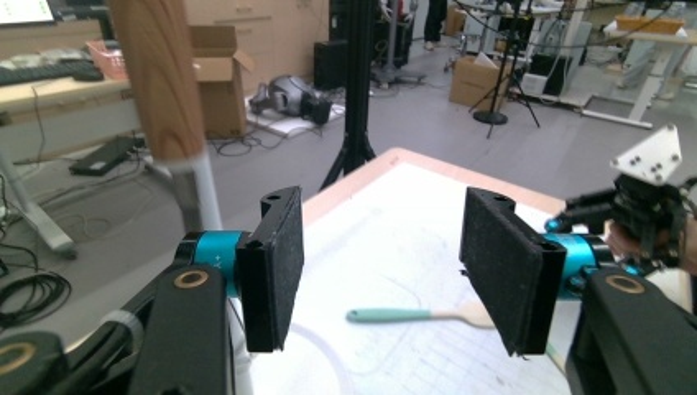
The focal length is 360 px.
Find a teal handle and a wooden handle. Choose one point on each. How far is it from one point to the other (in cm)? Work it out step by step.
Teal handle: at (369, 316), depth ≈ 43.4 cm
Wooden handle: at (152, 25), depth ≈ 15.5 cm
Gap across the image ≈ 24.9 cm
Depth gap = 43.4 - 15.5 = 27.9 cm
Distance = sqrt(gap across the image^2 + depth gap^2) = sqrt(24.9^2 + 27.9^2) = 37.4 cm
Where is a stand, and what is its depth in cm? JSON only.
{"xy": [357, 152], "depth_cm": 164.7}
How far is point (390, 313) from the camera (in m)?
0.441
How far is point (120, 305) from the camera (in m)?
1.213
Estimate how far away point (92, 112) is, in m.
1.608
